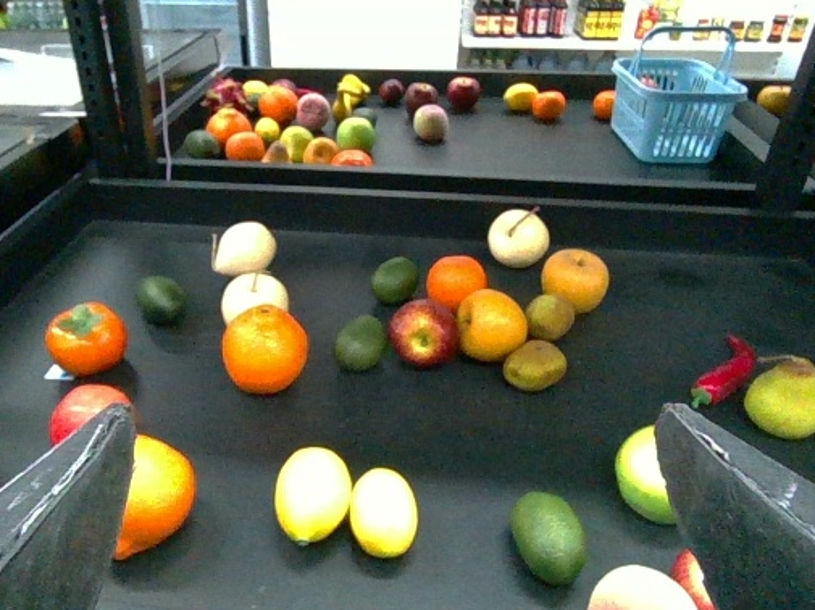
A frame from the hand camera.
The depth of the green avocado is 514 millimeters.
The real-world distance between the red chilli at pixel x=722, y=375 and the green avocado at pixel x=549, y=536 is approximately 328 millimeters.
Seen from the camera, the red chilli lies at a depth of 699 millimeters.
The estimated width of the green avocado is 58 millimeters.
